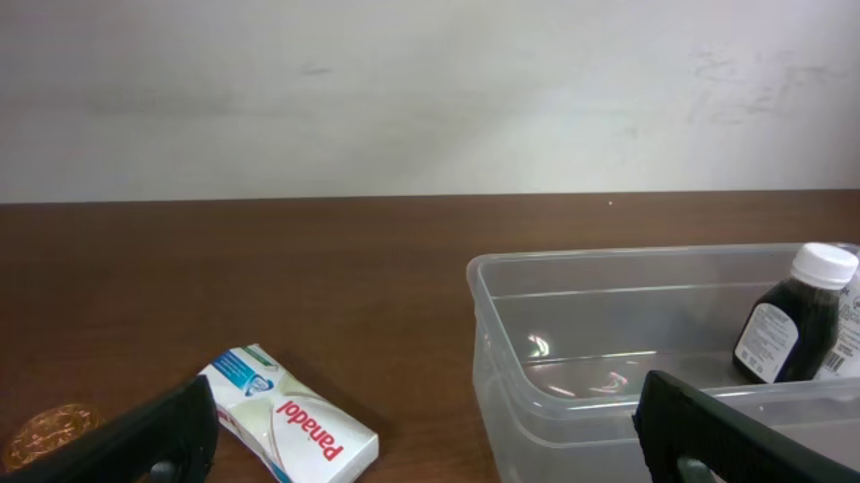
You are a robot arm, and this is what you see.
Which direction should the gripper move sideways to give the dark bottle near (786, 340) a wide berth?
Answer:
Left
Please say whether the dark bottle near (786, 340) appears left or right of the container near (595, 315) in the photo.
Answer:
Right
